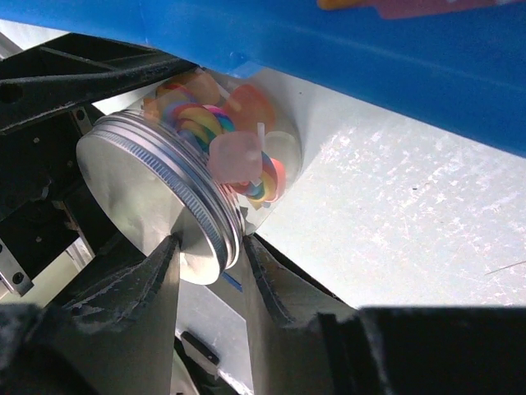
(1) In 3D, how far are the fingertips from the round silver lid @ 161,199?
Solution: It's 3.4 centimeters.
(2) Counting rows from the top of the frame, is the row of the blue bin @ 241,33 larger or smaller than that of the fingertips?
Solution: The row number is smaller for the blue bin @ 241,33.
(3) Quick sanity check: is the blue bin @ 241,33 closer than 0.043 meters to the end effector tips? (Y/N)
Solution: N.
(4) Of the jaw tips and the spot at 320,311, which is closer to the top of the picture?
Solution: The jaw tips are nearer the top of the picture than the spot at 320,311.
